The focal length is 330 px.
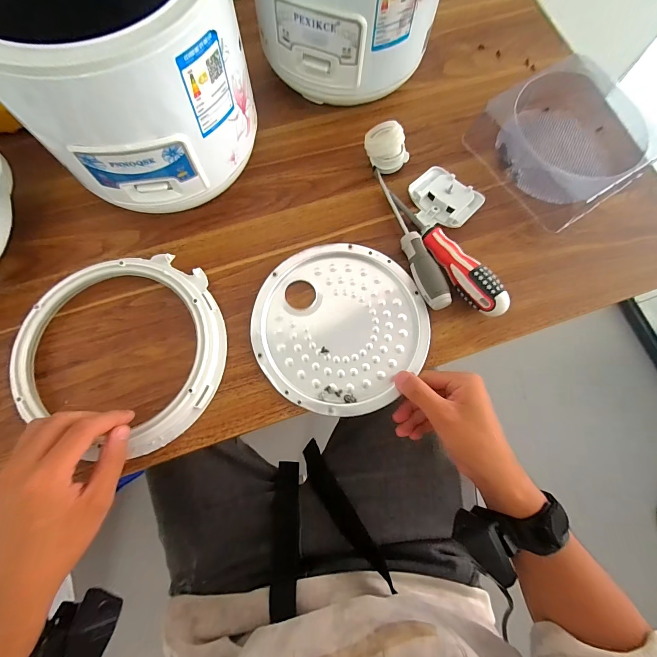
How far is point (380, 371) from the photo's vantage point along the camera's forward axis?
13.15 inches

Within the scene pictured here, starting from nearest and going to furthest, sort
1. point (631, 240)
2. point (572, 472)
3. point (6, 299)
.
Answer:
1. point (6, 299)
2. point (631, 240)
3. point (572, 472)

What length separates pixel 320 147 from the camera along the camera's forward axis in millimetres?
412

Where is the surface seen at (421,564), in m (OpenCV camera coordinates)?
(0.117, 0.299, 0.413)

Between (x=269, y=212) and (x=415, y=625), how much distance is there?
1.400 feet

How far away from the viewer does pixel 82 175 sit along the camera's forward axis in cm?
30.4

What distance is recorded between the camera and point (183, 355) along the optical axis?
1.089 ft

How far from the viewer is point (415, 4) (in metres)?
0.324

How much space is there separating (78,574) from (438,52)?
57.48 inches

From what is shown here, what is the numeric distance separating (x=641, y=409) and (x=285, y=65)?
4.704 ft

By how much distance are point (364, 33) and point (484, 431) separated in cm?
39.6

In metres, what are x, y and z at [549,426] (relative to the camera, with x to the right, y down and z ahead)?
(0.905, 0.402, 1.340)

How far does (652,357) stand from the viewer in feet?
3.580

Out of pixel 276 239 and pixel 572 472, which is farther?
pixel 572 472

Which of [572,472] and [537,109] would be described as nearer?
[537,109]

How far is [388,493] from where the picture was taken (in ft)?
1.467

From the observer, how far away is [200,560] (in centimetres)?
42.5

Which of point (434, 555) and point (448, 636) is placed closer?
point (448, 636)

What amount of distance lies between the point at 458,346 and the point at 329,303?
0.144 meters

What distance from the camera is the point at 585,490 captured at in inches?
47.31

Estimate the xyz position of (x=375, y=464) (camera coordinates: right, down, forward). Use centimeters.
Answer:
(6.6, 19.4, 46.6)

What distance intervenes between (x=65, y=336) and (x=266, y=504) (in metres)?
0.323

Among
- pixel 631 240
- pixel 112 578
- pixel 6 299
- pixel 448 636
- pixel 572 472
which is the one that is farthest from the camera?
pixel 572 472
